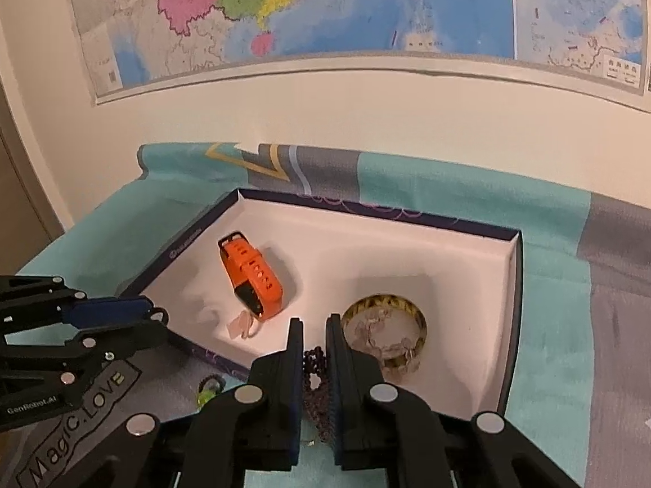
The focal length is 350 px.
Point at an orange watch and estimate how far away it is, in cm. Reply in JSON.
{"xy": [254, 284], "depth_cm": 22.9}
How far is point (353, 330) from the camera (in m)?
0.236
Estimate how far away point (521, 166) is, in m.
0.292
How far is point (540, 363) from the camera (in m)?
0.190
